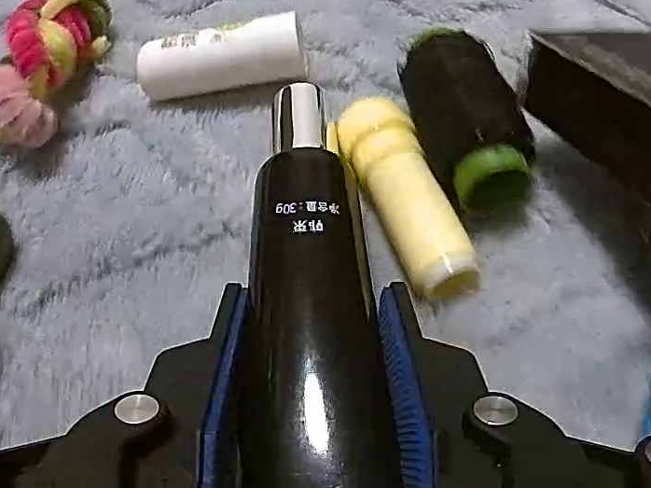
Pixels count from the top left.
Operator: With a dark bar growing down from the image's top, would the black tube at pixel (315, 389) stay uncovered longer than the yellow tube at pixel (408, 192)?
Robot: Yes
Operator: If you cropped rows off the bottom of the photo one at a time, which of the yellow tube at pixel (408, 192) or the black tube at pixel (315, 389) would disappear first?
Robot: The black tube
